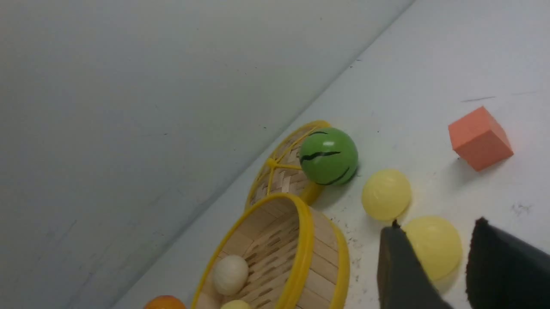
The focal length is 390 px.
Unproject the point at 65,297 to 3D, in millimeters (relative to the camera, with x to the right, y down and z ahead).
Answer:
(-548, 342, 984)

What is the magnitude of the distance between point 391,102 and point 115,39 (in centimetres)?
49.0

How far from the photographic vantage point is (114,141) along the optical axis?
792mm

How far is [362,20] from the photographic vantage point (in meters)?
0.707

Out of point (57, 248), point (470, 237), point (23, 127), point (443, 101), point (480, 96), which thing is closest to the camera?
point (470, 237)

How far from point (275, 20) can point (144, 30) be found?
0.756 feet

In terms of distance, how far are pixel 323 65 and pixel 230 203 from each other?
13.16 inches

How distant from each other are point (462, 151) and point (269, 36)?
474 millimetres

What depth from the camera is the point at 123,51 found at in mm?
704

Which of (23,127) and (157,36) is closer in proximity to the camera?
(157,36)

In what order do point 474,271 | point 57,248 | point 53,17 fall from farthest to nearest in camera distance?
point 57,248
point 53,17
point 474,271

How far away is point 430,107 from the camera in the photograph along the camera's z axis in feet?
1.483

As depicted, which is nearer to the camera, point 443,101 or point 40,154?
point 443,101

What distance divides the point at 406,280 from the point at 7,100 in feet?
2.777

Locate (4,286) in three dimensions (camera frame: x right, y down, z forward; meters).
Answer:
(-0.675, 0.303, 0.942)

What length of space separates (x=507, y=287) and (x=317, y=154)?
0.384 meters

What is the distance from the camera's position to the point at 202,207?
90.3 centimetres

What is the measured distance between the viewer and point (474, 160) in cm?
33.5

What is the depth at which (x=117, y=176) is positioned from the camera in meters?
0.833

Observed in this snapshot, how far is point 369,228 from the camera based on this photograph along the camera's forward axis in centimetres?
41.9

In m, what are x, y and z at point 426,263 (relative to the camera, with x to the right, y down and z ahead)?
(0.110, 0.079, 0.301)

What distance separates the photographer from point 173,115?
779 mm

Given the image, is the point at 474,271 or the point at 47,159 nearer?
the point at 474,271
